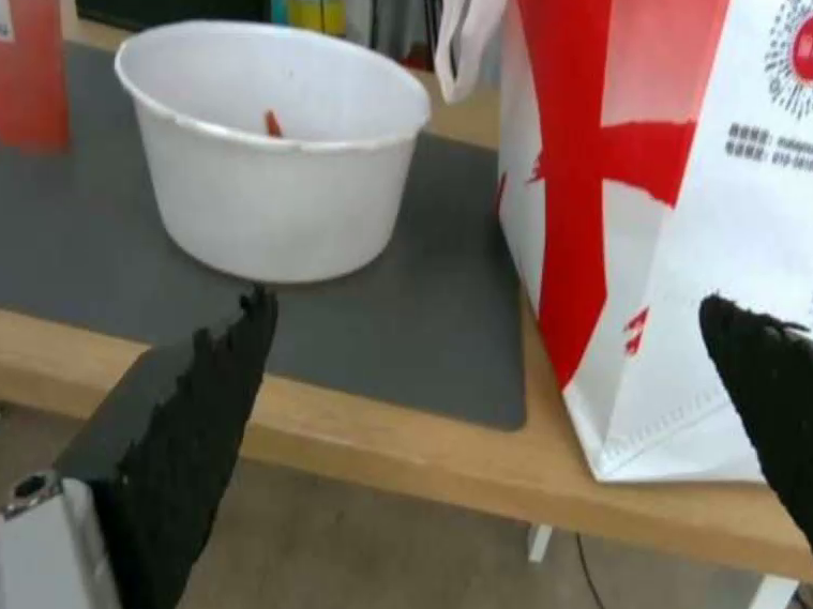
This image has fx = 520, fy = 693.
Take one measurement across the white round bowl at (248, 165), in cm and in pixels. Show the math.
Real size ≈ 22.1 cm
Edge pixels: (216, 270), (290, 28)
Size in pixels = sqrt((290 - 216)^2 + (270 - 28)^2) = 253 px
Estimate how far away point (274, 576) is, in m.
1.09
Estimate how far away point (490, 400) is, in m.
0.34
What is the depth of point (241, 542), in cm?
112.7
